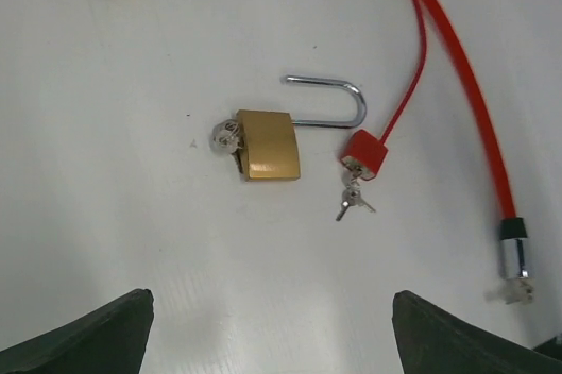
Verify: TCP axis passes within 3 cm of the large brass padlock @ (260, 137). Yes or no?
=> no
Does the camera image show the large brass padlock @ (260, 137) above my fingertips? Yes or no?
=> yes
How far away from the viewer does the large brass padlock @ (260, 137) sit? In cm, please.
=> 32.1 cm
